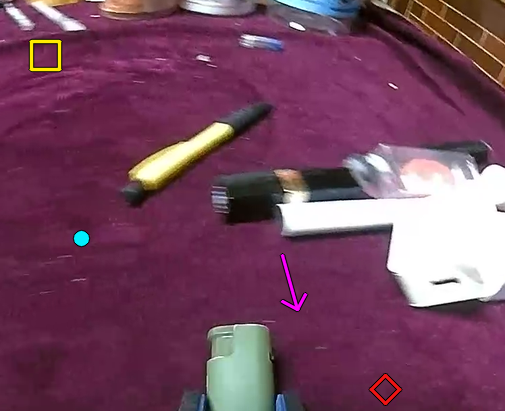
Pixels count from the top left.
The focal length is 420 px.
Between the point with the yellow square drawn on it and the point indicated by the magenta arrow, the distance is 11.8in.
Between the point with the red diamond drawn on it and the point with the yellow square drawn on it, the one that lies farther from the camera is the point with the yellow square drawn on it.
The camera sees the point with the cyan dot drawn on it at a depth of 6.9in.
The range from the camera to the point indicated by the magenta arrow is 6.5in.
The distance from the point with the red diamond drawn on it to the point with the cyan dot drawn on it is 5.7in.
